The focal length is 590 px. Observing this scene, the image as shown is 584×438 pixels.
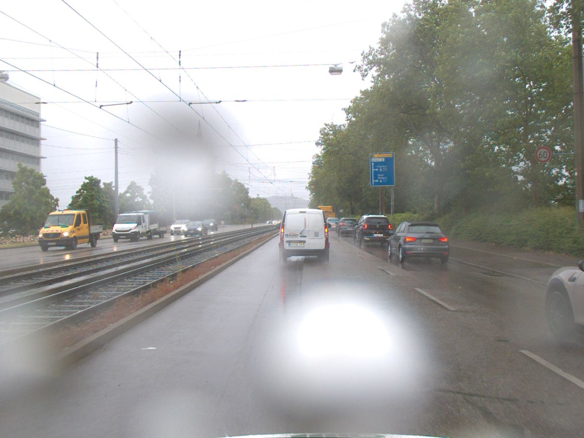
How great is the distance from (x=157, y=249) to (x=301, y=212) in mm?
14865

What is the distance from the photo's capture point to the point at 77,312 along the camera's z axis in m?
11.4

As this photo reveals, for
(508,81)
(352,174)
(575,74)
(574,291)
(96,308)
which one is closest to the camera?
(574,291)

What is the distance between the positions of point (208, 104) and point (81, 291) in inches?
381

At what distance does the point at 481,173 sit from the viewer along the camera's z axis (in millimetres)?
30126

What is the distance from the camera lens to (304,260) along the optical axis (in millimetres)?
19252

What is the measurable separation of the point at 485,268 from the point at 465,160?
19.5m

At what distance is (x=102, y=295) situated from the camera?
14.2 meters

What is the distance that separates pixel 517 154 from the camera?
105 feet

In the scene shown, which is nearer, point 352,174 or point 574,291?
point 574,291

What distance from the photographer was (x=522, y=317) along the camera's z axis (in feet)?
30.7

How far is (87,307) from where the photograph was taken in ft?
39.7

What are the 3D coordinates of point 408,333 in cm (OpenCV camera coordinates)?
(160, 150, 806)

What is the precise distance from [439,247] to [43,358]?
14736 mm

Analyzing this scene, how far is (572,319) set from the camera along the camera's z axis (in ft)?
24.2

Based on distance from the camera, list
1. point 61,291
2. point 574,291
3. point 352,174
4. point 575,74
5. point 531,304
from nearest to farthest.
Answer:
point 574,291, point 531,304, point 61,291, point 575,74, point 352,174

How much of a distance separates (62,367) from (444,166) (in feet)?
140

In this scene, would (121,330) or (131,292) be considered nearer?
(121,330)

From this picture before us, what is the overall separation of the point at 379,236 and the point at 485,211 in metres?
8.81

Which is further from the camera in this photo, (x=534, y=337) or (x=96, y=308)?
(x=96, y=308)

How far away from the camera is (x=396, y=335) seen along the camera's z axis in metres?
7.88

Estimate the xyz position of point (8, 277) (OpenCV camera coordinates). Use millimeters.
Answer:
(-9067, 1776, 19147)

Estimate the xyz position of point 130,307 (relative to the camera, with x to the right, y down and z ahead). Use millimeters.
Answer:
(-3076, 1617, 11344)
